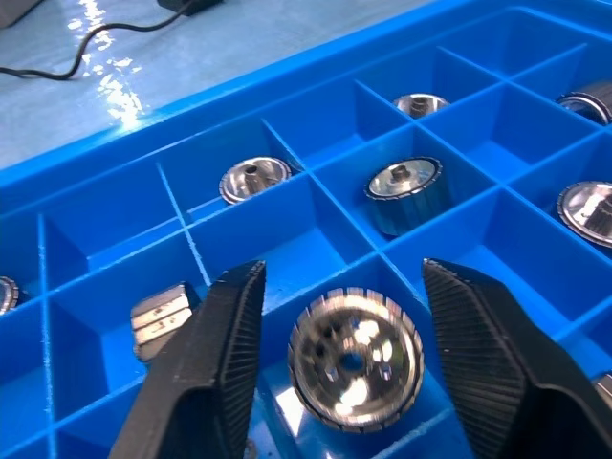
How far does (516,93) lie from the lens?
0.557 feet

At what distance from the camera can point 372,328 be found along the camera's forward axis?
0.11 metres

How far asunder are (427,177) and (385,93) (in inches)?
2.60

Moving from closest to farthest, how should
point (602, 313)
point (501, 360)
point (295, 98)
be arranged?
point (501, 360) → point (602, 313) → point (295, 98)

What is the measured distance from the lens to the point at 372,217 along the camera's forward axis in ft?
0.57

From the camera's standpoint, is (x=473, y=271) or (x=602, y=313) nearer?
(x=473, y=271)

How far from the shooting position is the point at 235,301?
0.08 m

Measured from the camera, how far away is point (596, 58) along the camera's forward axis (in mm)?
174

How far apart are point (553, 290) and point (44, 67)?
1.402 ft

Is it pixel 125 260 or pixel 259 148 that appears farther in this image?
pixel 259 148

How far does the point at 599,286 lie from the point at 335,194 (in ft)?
0.33

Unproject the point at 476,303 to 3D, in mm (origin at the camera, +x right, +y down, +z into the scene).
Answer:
(35, 15, 75)

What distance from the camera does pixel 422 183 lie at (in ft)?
0.50

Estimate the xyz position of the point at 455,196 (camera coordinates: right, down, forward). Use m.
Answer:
(0.067, -0.014, 0.162)

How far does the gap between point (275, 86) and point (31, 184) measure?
4.31 inches

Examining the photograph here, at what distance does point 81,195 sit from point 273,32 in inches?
9.06

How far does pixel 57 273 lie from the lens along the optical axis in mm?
150

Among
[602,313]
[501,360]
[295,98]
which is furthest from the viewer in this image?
[295,98]

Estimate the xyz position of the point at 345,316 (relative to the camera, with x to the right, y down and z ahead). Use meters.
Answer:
(0.014, 0.028, 0.117)

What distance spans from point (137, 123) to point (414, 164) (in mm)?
120

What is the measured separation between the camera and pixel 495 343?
0.222 ft

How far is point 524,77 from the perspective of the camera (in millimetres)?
174

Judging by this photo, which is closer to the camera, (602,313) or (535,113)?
(602,313)
